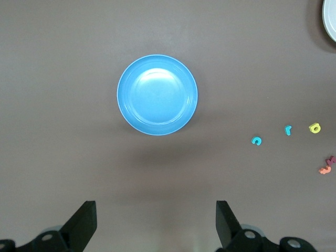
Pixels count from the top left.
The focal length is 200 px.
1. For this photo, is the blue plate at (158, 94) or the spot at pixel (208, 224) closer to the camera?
The blue plate at (158, 94).
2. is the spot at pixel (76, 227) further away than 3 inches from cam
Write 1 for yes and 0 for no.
1
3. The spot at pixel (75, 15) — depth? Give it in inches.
18.5 inches.
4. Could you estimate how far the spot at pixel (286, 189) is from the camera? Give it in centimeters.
59.7 centimeters.
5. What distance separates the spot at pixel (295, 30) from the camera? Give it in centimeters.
49.1 centimeters.
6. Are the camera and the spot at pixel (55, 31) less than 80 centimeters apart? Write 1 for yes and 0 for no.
1
